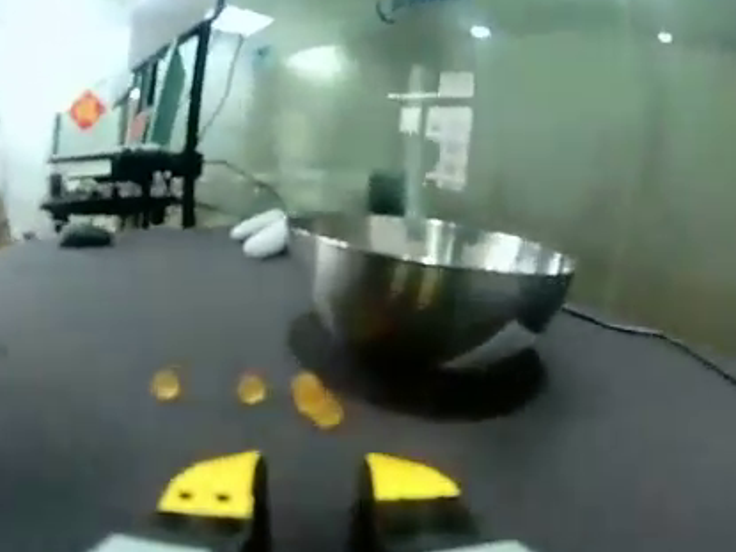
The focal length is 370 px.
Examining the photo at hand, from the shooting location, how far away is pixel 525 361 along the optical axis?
0.284 metres

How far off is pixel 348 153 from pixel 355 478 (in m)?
0.757

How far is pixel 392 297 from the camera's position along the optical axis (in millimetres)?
173

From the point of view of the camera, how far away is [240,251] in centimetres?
54.0

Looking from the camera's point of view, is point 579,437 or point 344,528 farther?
point 579,437

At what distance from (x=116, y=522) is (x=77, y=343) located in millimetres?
166

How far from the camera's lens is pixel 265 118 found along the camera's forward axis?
1018mm

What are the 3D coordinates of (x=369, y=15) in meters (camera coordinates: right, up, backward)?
(0.026, 0.584, -0.690)

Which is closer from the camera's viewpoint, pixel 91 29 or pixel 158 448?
pixel 158 448

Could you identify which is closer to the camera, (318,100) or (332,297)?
(332,297)

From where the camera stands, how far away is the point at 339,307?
19.7 cm

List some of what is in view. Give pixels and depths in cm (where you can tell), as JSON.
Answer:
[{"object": "stainless steel bowl", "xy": [431, 283], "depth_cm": 16.1}, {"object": "dark table", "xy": [724, 460]}, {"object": "orange QQ candies", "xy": [316, 402], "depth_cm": 19.2}]

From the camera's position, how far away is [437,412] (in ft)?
0.668

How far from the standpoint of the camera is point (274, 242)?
20.04 inches

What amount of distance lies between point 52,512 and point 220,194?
130.3 cm

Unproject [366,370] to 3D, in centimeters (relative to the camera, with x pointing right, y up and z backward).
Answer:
(0.0, -6.2, -24.3)

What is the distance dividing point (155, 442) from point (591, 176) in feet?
1.889

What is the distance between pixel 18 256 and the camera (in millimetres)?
367
